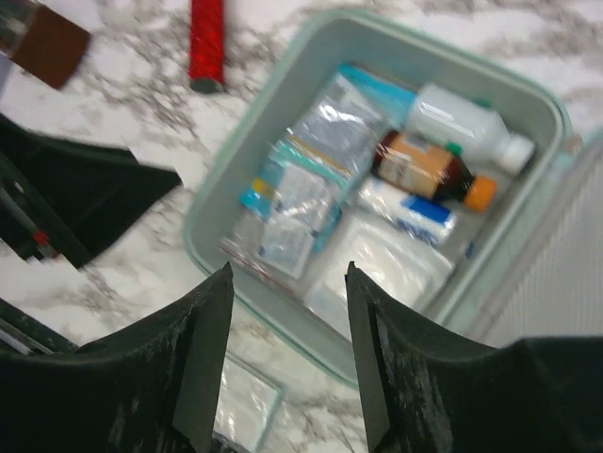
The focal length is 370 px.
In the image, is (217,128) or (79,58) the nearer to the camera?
(217,128)

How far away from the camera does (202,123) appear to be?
0.436 metres

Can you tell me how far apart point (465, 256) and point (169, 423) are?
0.292m

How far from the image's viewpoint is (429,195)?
307 mm

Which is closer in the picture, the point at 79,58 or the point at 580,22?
the point at 580,22

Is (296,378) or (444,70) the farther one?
(296,378)

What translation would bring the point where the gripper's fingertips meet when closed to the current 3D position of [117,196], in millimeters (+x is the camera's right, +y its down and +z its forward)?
(-106, -39, 72)

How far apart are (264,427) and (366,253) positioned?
0.195 metres

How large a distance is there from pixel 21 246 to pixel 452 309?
0.875 ft

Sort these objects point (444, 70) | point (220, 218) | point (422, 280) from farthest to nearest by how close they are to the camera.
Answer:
point (220, 218), point (422, 280), point (444, 70)

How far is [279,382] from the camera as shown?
363 millimetres

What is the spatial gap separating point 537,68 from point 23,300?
64.8 cm

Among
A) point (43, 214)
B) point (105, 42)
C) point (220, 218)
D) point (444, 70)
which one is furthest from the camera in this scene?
point (105, 42)

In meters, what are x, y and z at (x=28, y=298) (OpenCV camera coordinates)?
(-0.361, 0.092, 0.479)

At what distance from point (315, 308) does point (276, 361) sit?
0.221ft

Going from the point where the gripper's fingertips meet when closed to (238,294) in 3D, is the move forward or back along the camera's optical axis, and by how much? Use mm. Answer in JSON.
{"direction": "forward", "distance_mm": 172}

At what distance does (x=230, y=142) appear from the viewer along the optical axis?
0.324 metres

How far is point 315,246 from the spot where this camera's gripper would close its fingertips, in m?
0.202

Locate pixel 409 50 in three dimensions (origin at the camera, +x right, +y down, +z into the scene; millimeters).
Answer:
(85, -144, 297)

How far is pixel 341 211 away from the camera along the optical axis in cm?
34.8

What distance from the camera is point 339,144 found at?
336mm

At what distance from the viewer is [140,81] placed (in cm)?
47.5

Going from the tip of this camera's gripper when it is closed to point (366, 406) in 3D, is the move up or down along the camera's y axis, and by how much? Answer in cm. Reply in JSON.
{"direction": "down", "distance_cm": 3.4}

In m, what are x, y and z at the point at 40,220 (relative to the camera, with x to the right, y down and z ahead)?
(-0.133, -0.004, 0.185)

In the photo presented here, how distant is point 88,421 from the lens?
0.185ft

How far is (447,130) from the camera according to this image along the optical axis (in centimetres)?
30.3

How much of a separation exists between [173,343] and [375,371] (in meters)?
0.050
